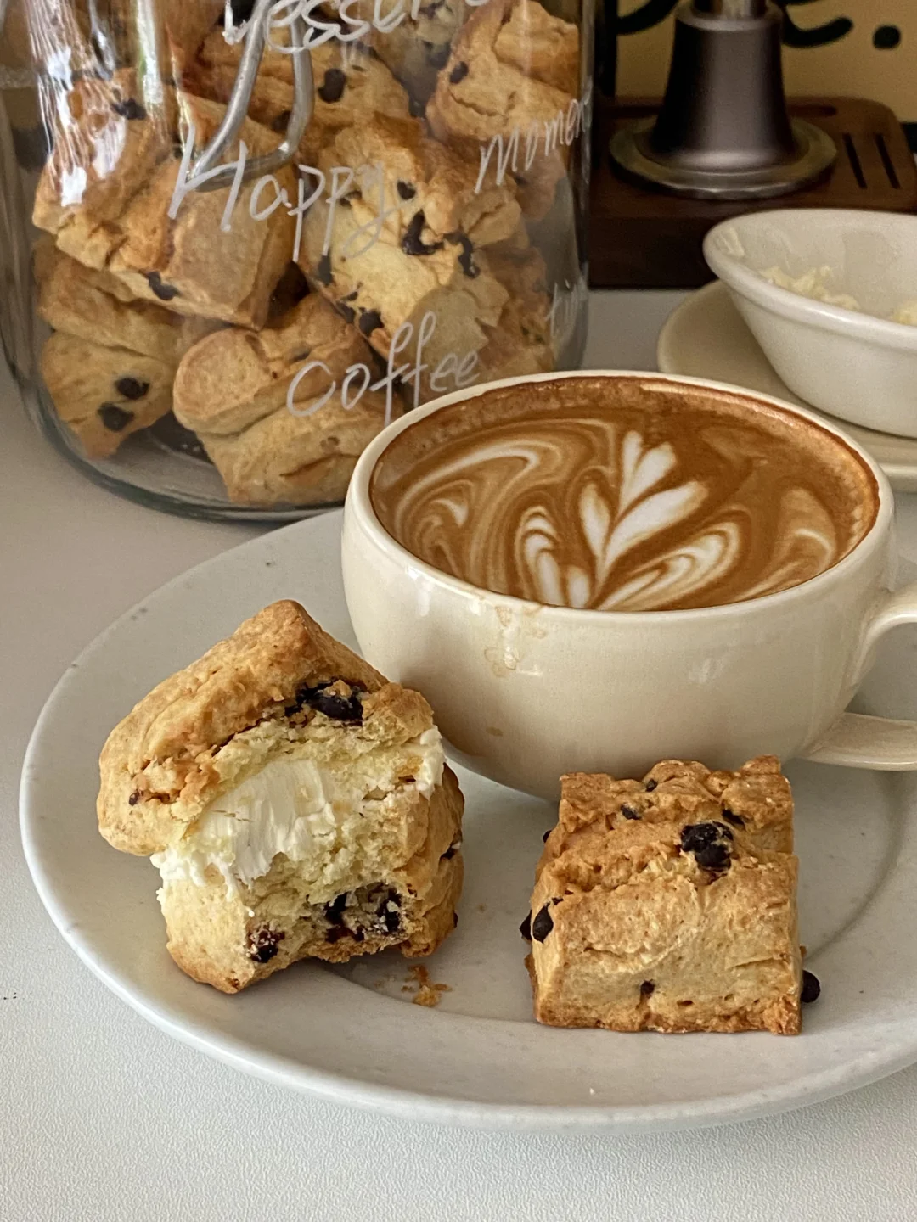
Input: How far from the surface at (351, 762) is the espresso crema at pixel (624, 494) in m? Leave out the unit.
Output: 0.088
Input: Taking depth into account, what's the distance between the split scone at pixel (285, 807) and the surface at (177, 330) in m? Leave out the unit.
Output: 0.147
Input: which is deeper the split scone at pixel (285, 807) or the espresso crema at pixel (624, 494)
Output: espresso crema
